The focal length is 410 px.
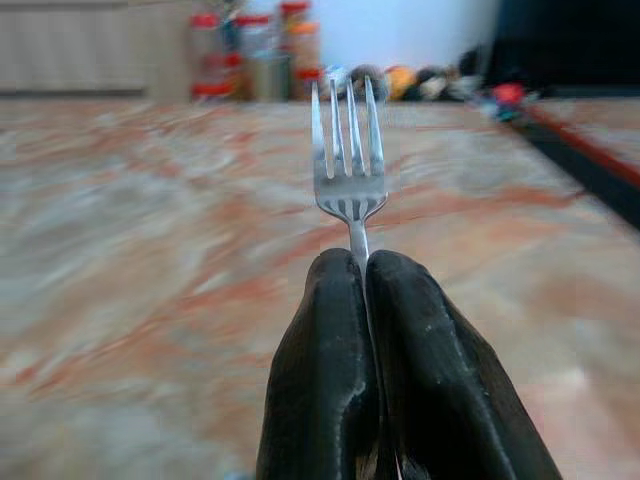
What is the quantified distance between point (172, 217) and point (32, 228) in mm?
122

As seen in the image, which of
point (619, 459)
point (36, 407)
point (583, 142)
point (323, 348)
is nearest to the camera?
point (323, 348)

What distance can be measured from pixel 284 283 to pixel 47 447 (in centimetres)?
15.9

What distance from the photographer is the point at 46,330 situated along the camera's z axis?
0.833 ft

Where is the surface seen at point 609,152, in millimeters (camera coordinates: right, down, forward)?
(370, -110, 517)

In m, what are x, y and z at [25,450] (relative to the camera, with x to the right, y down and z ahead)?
(-0.139, 0.099, 0.190)

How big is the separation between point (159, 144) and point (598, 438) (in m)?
0.546

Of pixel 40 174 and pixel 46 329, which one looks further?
pixel 40 174

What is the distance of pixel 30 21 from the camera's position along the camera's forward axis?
31.51 inches

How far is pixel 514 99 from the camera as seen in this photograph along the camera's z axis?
3.623 ft

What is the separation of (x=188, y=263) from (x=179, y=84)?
0.812 metres

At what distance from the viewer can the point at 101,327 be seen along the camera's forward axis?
0.256 m

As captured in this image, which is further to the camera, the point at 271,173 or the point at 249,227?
the point at 271,173

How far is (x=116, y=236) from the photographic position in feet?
1.144

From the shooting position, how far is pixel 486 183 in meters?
0.431

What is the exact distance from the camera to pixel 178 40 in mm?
963

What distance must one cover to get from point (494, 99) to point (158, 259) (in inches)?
42.91

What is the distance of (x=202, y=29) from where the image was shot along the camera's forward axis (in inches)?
39.67

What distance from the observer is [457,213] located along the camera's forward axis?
14.81 inches

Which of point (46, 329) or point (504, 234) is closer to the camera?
point (46, 329)

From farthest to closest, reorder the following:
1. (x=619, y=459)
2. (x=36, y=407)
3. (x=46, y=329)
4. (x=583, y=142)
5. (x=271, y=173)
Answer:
(x=583, y=142) → (x=271, y=173) → (x=46, y=329) → (x=36, y=407) → (x=619, y=459)

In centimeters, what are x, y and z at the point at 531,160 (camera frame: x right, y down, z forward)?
(25.4, -9.4, 48.7)

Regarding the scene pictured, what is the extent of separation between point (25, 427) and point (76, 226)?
8.21 inches
